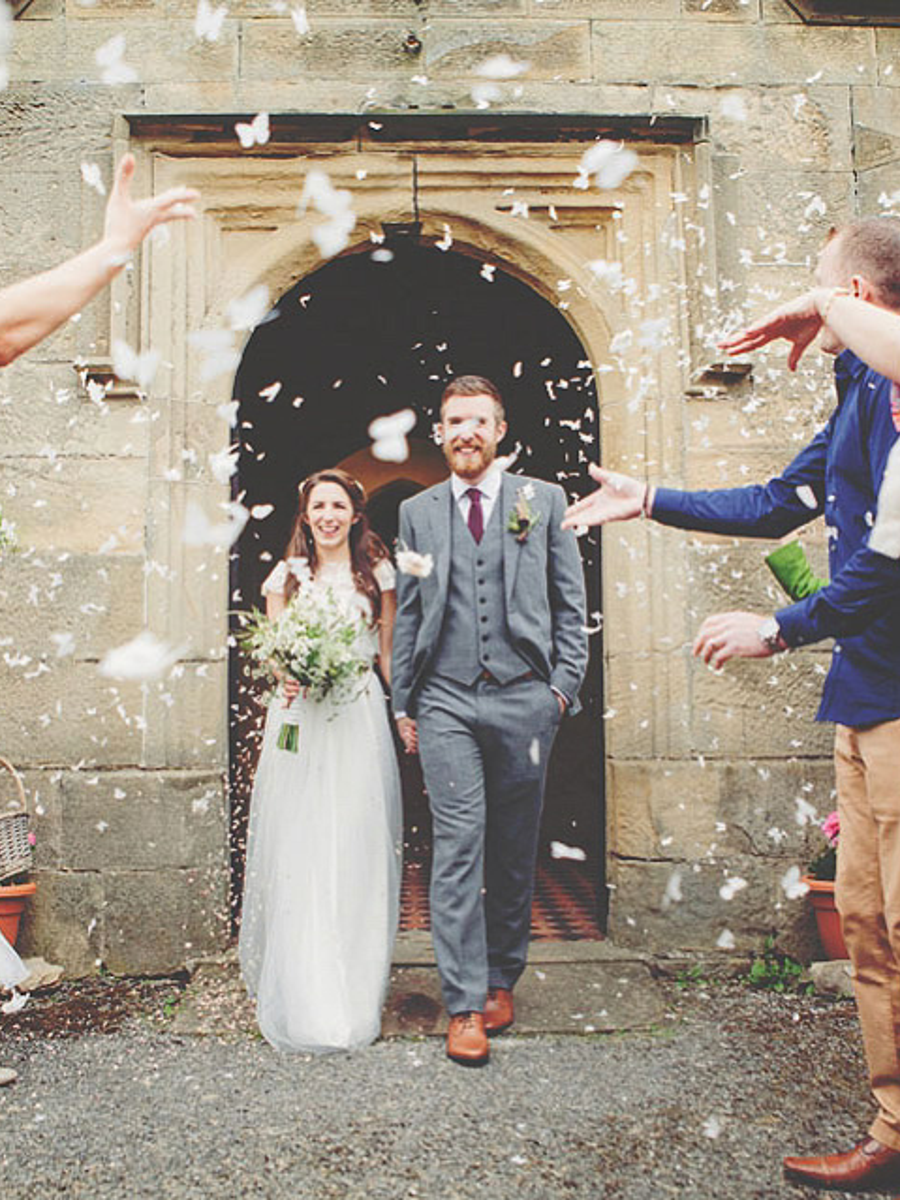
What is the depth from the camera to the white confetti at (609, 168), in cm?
576.2
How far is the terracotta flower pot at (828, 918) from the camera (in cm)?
503.7
